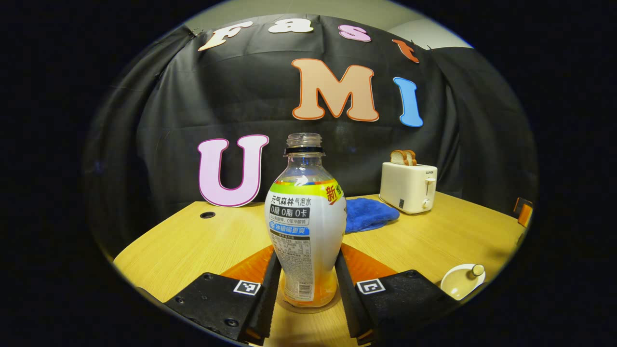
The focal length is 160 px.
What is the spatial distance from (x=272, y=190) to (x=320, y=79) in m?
0.640

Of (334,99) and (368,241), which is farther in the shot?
(334,99)

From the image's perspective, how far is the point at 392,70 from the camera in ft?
1.740

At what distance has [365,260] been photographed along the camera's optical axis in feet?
0.316

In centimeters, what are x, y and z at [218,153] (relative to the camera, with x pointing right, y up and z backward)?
(-35.5, 9.9, -53.1)

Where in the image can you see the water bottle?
(305,226)

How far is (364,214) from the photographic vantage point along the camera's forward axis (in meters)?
0.401

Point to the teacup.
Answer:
(462, 281)

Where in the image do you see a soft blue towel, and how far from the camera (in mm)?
(368, 214), 388 mm

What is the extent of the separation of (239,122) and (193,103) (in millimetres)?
272

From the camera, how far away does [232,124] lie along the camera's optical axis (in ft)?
1.748

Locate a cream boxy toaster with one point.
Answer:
(409, 187)

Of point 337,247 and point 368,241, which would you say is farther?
point 368,241

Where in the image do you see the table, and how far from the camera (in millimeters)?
(193, 246), 253 millimeters

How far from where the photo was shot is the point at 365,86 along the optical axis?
0.555 meters

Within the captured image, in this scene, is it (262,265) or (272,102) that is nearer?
(262,265)

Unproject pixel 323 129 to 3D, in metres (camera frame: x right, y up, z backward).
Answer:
(0.059, 0.211, -0.587)

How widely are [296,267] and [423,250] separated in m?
0.294

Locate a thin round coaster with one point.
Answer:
(308, 310)

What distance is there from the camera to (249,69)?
0.479 meters

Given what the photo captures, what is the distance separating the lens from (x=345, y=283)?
0.071 metres

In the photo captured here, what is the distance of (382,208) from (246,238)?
37.7cm

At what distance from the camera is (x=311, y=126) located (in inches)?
22.77
